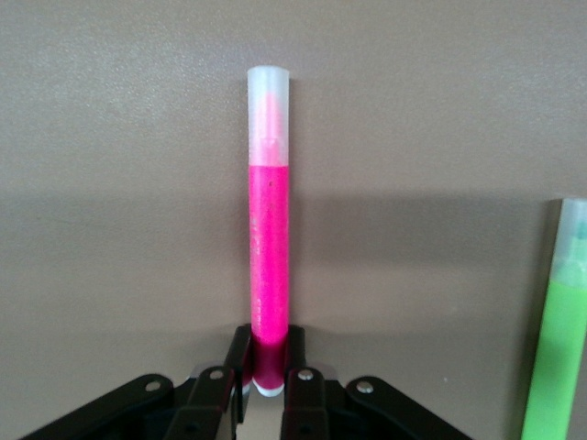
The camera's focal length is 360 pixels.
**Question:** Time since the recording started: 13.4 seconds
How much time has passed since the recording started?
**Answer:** 13.4 seconds

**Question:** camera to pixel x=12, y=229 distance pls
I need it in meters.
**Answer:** 0.152 metres

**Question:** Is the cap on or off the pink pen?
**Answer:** The translucent cap is on the pink pen.

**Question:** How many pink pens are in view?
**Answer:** There is one pink pen in view.

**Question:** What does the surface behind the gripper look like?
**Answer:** It is a plain, greyish surface with a slight sheen.

